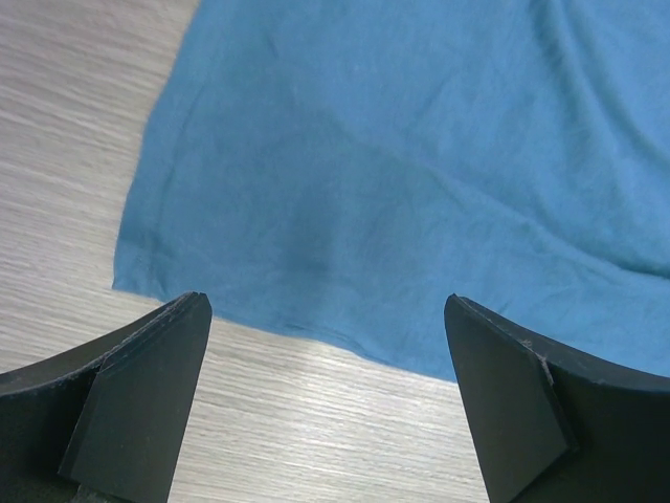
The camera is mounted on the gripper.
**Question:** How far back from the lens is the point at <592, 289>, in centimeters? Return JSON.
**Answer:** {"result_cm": 25.4}

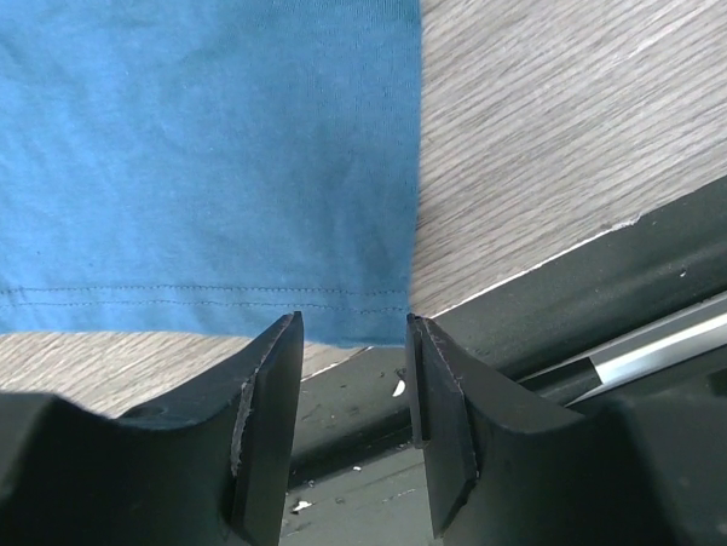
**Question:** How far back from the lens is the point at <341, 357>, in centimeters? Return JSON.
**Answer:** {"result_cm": 17.9}

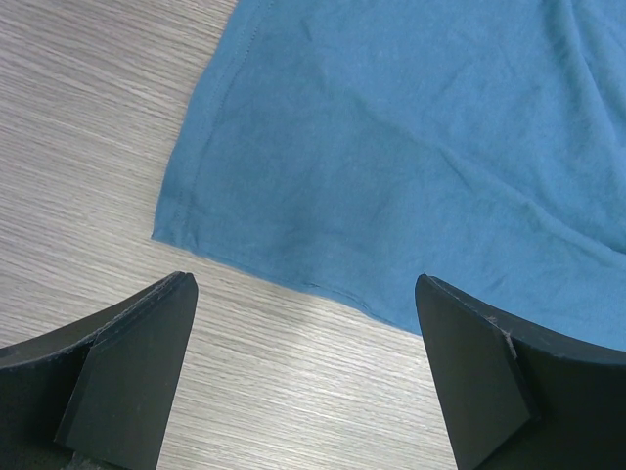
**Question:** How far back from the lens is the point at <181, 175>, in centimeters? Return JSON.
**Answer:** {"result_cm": 23.6}

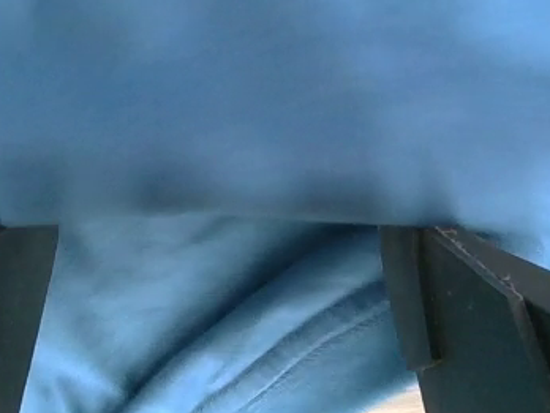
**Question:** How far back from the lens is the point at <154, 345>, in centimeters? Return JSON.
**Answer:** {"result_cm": 18.1}

